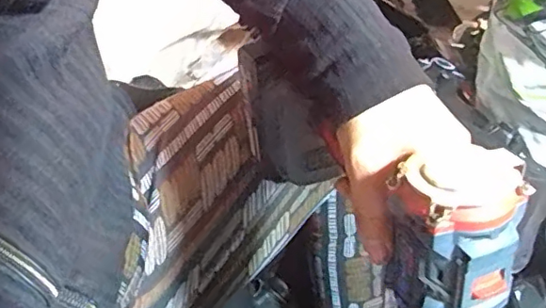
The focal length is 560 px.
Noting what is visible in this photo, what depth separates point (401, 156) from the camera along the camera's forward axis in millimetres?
291

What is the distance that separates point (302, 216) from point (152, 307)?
191 millimetres

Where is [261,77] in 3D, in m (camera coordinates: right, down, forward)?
(-0.008, -0.053, 0.393)

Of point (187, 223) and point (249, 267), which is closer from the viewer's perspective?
point (187, 223)

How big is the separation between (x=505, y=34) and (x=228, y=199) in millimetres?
561

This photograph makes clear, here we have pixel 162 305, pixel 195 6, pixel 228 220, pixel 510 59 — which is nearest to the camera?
pixel 162 305

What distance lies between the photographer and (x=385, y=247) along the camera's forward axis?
0.307 m

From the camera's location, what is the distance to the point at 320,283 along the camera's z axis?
0.636 m

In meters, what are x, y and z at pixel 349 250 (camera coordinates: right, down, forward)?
(0.085, 0.107, 0.610)

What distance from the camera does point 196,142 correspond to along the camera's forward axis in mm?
517

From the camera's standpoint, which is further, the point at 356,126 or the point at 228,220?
the point at 228,220

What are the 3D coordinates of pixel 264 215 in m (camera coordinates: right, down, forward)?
(-0.007, 0.059, 0.531)

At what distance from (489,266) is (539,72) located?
0.646m

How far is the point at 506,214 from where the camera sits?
0.251 m

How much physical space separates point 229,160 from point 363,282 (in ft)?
0.738

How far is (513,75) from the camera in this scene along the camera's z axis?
2.764ft

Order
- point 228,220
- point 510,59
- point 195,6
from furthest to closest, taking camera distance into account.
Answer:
point 195,6 → point 510,59 → point 228,220

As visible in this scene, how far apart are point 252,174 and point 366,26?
239 mm

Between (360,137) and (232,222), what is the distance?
24.5 cm

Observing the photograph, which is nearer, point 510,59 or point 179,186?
point 179,186

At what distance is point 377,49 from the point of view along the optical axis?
0.304m

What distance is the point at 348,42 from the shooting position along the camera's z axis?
305mm

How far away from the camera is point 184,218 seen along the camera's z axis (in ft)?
1.602
